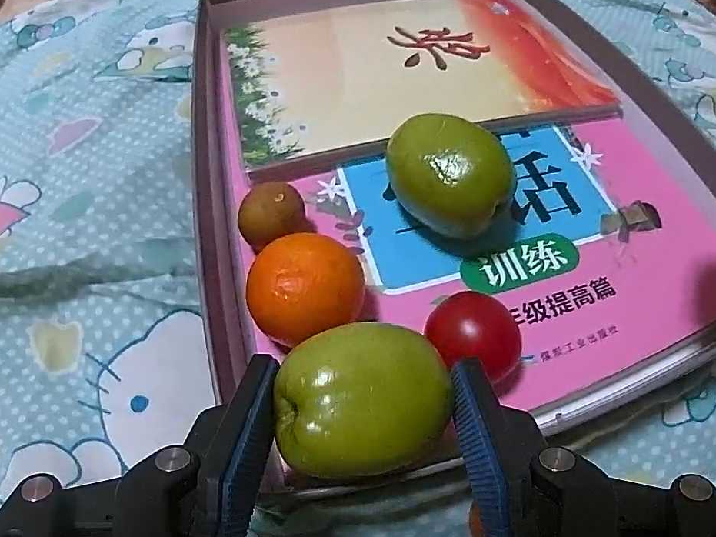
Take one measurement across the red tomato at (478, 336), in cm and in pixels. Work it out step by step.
True size ≈ 3.1 cm
Opposite edges: (430, 312), (521, 357)
Size in the image = √((521 − 430)² + (357 − 312)²) = 102 px
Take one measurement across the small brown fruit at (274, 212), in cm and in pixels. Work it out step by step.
True size ≈ 2.5 cm
Opposite edges: (238, 227), (303, 201)
Size in the image = √((303 − 238)² + (227 − 201)²) = 70 px
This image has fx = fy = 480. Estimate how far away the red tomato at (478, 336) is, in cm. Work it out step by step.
Distance from the camera = focal length × true size / size in the image = 480 × 3.1 / 102 = 14.6 cm
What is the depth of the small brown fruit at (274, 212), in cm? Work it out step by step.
Distance from the camera = focal length × true size / size in the image = 480 × 2.5 / 70 = 17.1 cm
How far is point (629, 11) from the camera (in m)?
0.336
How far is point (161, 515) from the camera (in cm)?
6.0
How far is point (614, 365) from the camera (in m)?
0.149
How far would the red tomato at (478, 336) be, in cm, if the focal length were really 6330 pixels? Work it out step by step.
Distance from the camera = focal length × true size / size in the image = 6330 × 3.1 / 102 = 192.4 cm
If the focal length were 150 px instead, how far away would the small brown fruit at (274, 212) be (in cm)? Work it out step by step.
Distance from the camera = focal length × true size / size in the image = 150 × 2.5 / 70 = 5.4 cm
